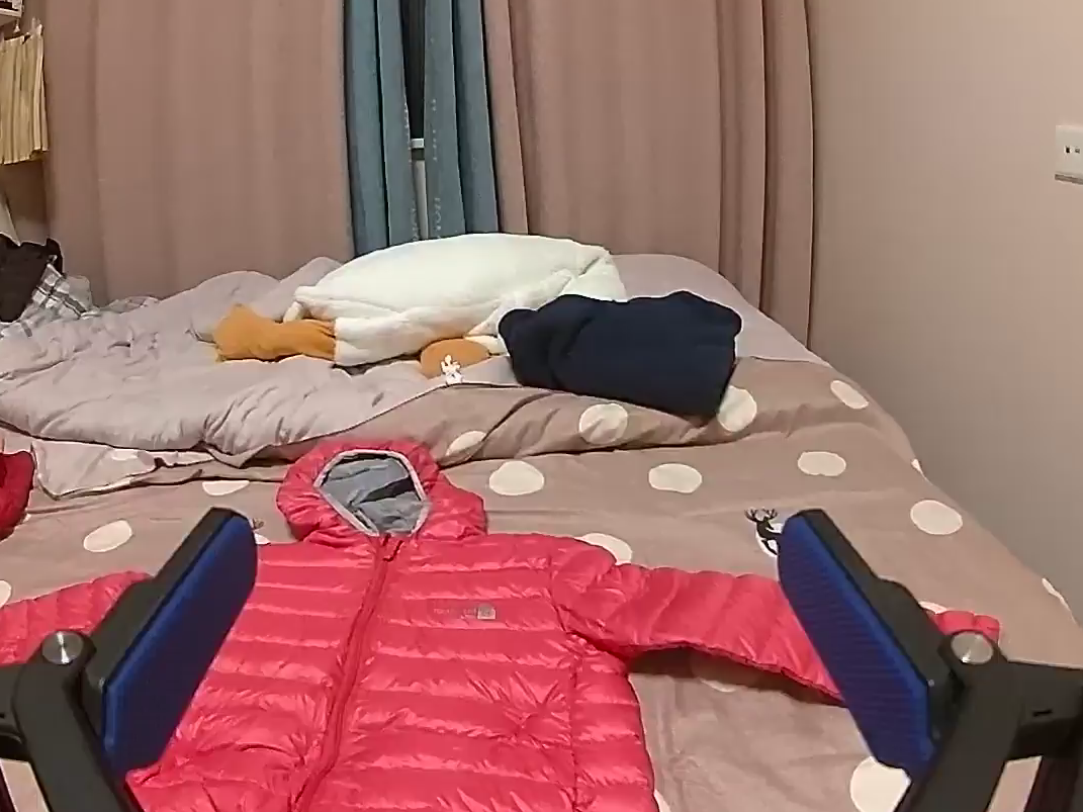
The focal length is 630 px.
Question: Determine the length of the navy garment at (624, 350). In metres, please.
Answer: 0.334 m.

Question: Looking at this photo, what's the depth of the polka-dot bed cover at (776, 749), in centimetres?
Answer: Roughly 35.6 cm.

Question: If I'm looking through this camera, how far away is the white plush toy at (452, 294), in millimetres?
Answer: It's about 992 mm away.

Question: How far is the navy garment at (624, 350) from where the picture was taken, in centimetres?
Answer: Estimated at 84.6 cm.

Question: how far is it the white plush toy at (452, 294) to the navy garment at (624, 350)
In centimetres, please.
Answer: Roughly 30.3 cm in a straight line.

